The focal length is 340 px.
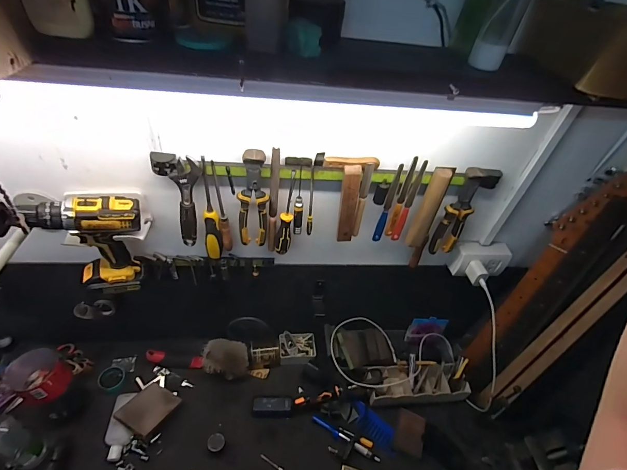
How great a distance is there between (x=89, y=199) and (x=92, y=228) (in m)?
0.050

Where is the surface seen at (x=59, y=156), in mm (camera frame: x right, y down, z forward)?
(-435, -132, 572)

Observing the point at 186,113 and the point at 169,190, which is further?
the point at 169,190

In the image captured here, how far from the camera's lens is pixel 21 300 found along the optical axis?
978 mm

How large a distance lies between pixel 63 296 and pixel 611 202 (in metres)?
1.486

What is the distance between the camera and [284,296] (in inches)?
37.86

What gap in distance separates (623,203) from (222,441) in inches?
39.12

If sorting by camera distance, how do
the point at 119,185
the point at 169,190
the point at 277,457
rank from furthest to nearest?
the point at 277,457, the point at 169,190, the point at 119,185

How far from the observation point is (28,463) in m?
0.702

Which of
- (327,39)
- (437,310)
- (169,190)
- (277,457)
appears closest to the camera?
(327,39)

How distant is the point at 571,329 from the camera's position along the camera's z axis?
69.8cm

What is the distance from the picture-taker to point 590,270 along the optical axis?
74.7 cm

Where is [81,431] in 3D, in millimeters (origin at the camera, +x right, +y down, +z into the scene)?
(-542, 460, 749)

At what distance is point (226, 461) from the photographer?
29.97 inches

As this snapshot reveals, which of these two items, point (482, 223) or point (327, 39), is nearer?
point (327, 39)

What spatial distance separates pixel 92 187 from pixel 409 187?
58.5 cm

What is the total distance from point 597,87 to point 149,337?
108.2cm

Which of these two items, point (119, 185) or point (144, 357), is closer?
point (119, 185)

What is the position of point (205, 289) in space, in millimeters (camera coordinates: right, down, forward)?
(-270, 138, 826)

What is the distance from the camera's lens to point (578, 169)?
0.705 meters

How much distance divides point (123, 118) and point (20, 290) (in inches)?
31.55

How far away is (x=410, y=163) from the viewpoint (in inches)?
24.49

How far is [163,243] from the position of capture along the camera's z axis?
0.742m
